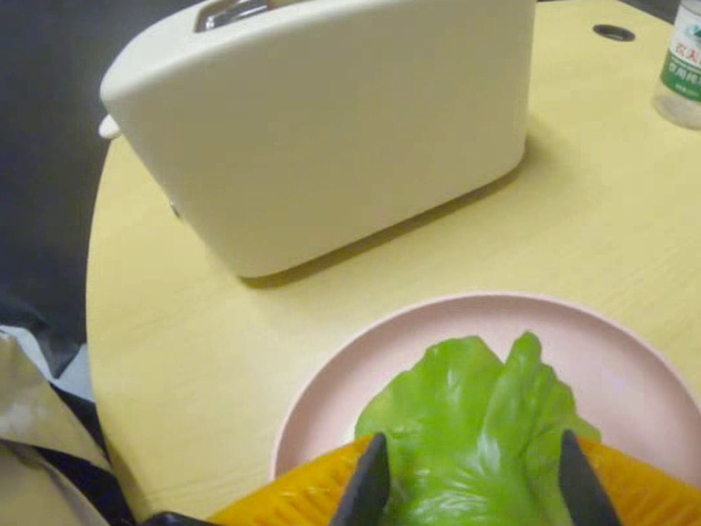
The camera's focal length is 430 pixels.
Question: the toaster at <327, 112> further than 10 inches from cam
(Y/N)
Answer: N.

Question: Give me the direct distance from the spot at <467, 499> to the pink plate at <633, 376>.
Answer: 4.4 inches.

Question: is the pink plate at <633, 376> further away than 3 inches from cam
(Y/N)
Answer: Y.

Question: How far is the toaster at <327, 112> to the leafy greens at <478, 454>?
Answer: 6.4 inches.

